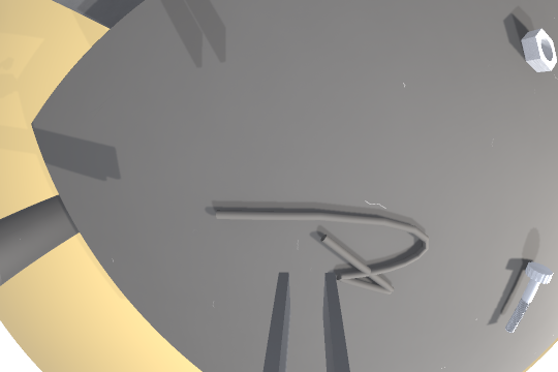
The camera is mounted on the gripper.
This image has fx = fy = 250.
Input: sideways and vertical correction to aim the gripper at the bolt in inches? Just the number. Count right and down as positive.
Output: (10, 4)
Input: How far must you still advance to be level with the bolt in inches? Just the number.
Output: 3
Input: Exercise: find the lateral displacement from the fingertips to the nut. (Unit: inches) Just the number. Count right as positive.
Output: 9
